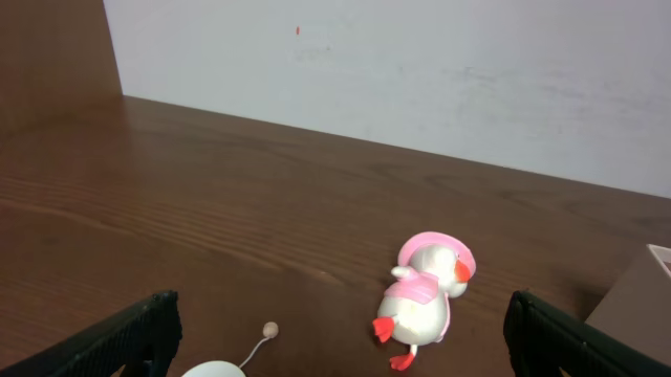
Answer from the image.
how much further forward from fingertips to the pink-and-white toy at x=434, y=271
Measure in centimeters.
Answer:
The axial distance from the jaws to the pink-and-white toy at x=434, y=271 is 15.7 centimeters.
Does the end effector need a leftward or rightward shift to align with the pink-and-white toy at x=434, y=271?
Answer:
With the gripper as reference, the pink-and-white toy at x=434, y=271 sits to the right.
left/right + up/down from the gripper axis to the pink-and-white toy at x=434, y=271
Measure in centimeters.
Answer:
Aligning the claw with the pink-and-white toy at x=434, y=271 in the end effector's frame takes 8.2 centimeters to the right and 11.7 centimeters down.
